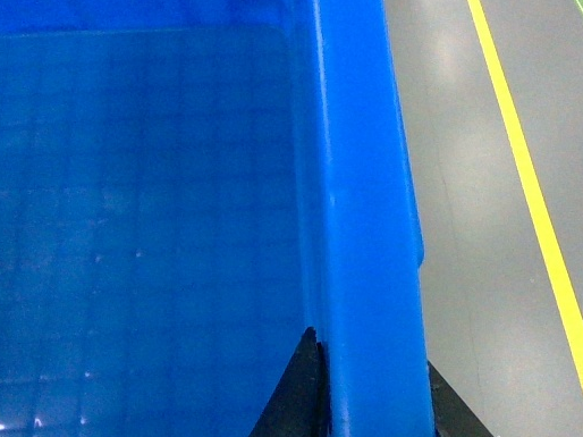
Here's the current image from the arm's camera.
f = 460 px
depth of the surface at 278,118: 0.271 metres
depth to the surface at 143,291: 0.237 metres
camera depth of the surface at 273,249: 0.247 metres
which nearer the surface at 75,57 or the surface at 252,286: the surface at 252,286
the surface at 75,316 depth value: 0.235 metres
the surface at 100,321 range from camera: 0.233 metres
